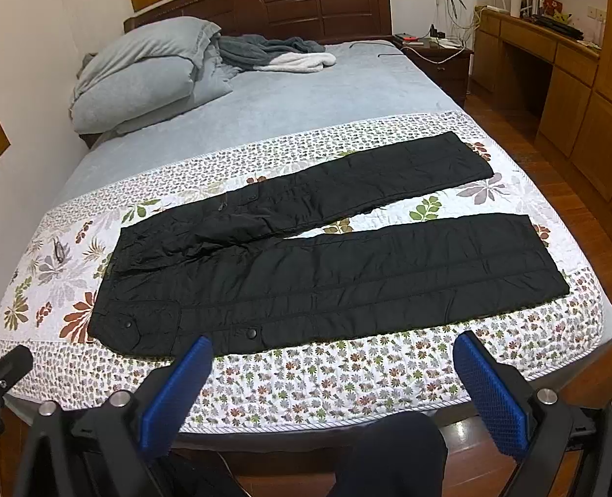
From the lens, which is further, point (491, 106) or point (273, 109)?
point (491, 106)

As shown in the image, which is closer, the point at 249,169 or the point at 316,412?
the point at 316,412

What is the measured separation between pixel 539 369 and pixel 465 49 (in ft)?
6.728

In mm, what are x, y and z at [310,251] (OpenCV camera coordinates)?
(8, 6, 548)

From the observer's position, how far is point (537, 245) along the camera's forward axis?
0.445 metres

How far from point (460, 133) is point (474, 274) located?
1.712ft

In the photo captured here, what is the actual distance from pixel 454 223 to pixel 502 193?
0.180 metres

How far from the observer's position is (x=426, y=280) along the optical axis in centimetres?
46.2

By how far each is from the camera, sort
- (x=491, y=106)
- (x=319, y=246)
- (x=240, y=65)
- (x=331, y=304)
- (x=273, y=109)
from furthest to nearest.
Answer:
(x=491, y=106)
(x=240, y=65)
(x=273, y=109)
(x=319, y=246)
(x=331, y=304)

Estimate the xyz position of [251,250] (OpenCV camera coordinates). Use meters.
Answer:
(-0.108, 0.004, 0.583)

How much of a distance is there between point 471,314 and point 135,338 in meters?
0.591

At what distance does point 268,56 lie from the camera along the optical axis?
1331 mm

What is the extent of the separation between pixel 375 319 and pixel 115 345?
492mm

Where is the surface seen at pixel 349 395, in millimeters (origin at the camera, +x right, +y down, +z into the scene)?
(60, 211, 392)

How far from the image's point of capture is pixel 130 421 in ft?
0.218

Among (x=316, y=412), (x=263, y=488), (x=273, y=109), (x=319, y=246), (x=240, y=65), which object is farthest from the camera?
(x=240, y=65)

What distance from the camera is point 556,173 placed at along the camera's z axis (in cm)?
127.4

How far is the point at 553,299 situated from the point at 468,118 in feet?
2.184

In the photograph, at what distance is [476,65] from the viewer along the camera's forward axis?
179.4 cm

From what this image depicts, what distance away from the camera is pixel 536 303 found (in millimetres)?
384

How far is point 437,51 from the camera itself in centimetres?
149.8

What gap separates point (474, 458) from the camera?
601 mm
